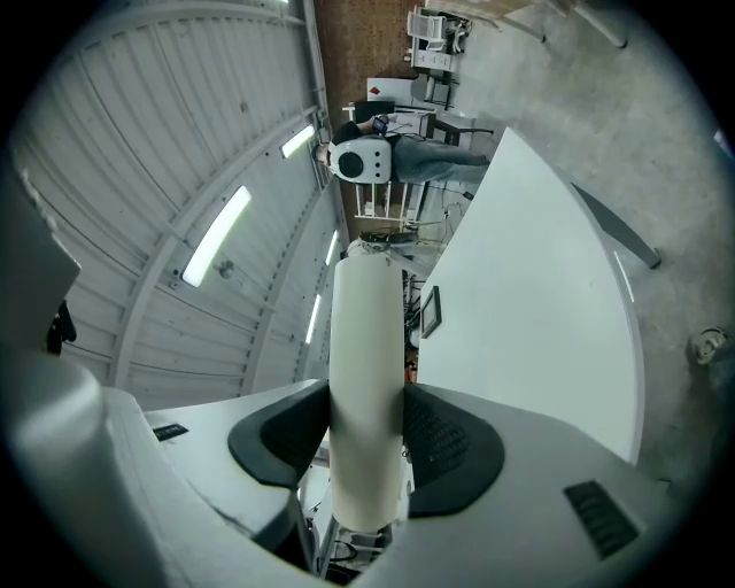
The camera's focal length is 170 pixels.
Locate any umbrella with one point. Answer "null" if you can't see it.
null
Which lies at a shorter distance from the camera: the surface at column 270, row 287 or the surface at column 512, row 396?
Of the surface at column 270, row 287 and the surface at column 512, row 396, nearest the camera position is the surface at column 512, row 396.
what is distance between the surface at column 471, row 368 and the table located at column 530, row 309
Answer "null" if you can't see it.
distance from the surface at column 471, row 368 to the table located at column 530, row 309 is roughly 146 millimetres
